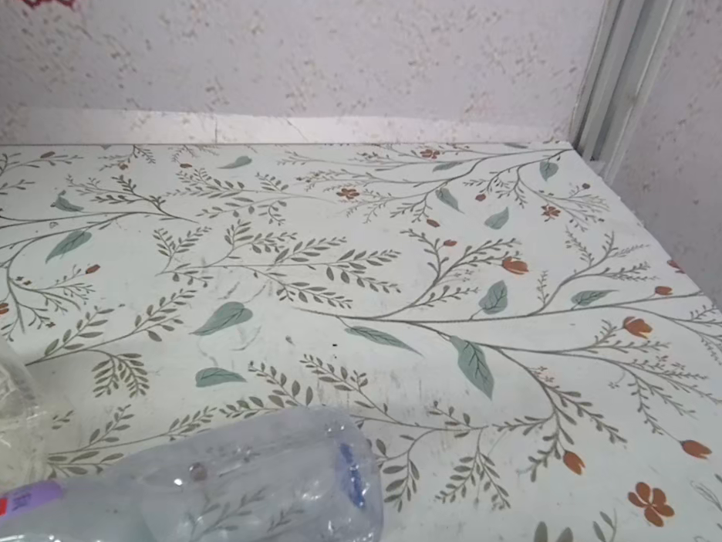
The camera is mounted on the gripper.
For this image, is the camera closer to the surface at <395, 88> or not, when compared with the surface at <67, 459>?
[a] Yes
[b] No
b
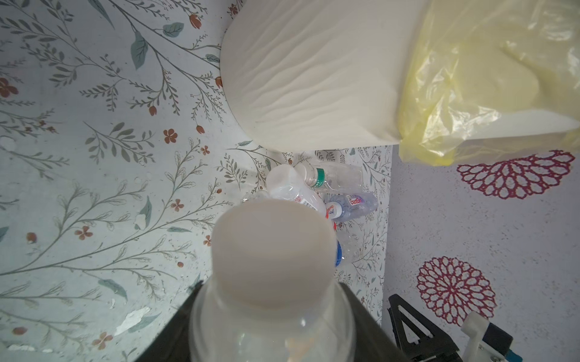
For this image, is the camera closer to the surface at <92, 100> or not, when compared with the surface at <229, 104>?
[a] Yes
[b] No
a
